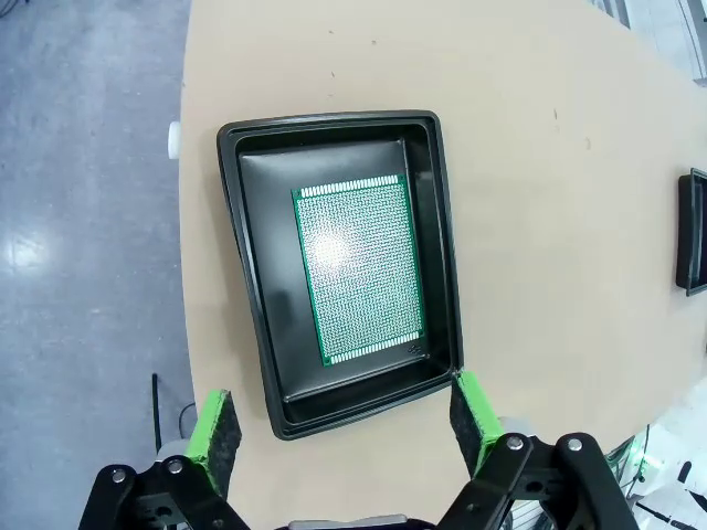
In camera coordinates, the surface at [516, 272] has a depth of 0.323 metres.
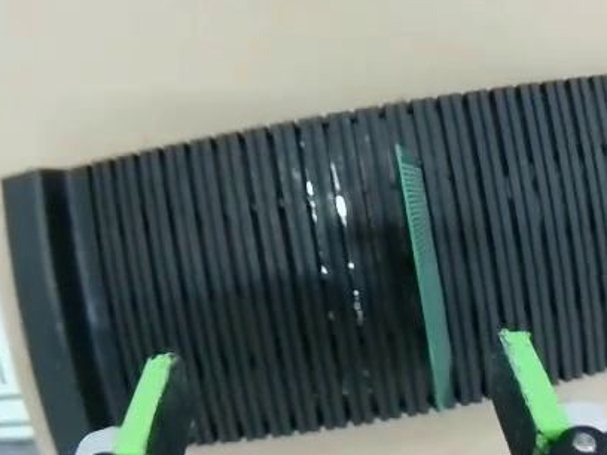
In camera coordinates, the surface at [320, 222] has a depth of 0.297 metres.
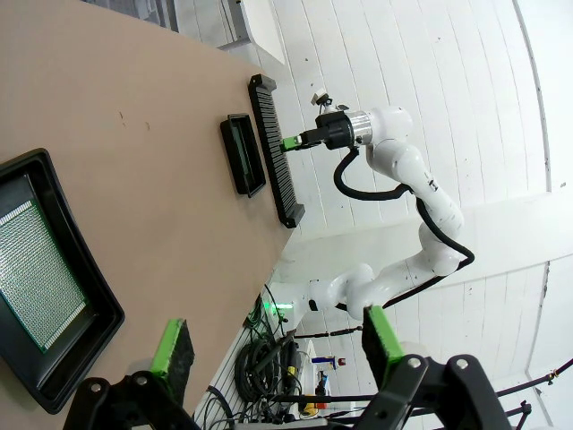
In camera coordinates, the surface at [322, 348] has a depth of 2.515 metres.
